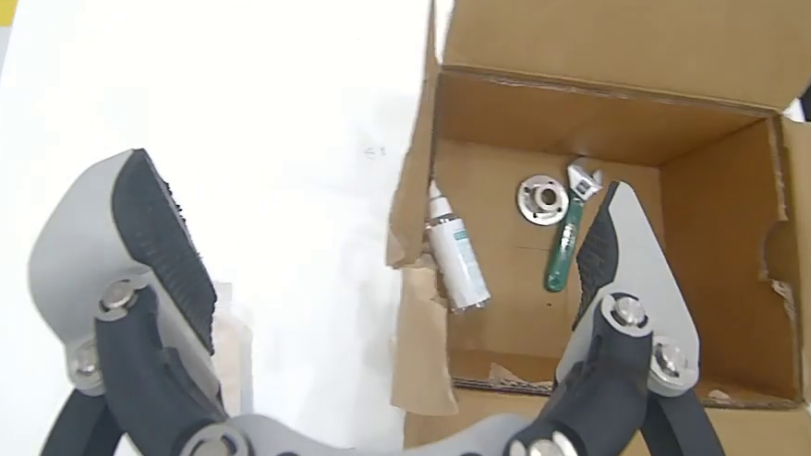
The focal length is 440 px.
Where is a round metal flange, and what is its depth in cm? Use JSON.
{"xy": [541, 199], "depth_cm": 42.8}
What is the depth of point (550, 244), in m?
0.43
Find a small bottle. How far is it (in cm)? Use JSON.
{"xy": [467, 297], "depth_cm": 35.2}
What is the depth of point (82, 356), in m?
0.08
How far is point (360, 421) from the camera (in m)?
0.39
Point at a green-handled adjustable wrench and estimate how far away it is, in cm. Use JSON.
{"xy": [582, 186], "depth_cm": 43.3}
